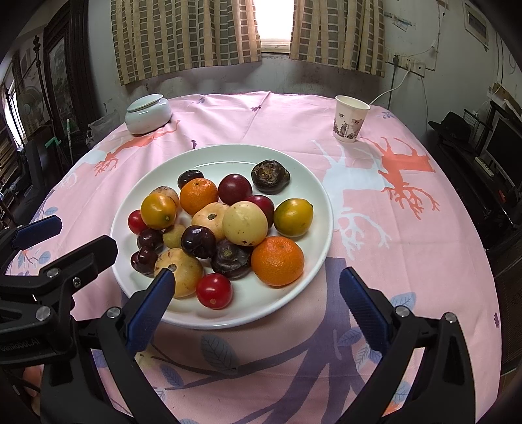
Input: Find the distance between the white plate at (254, 301) and the cloth at (299, 364). [inches] No need to be exact. Reply in plain English.
Output: Estimated: 3 inches.
Input: Find the distance between the small fruit at (278, 259) and the pale fruit at (187, 270). [inches] No need to be exact. Reply in plain English.
Output: Estimated: 3 inches.
Input: Estimate the distance between the camera and the pale fruit at (187, 270). [inches] No need to be exact. Reply in plain English.
Output: 6 inches, roughly.
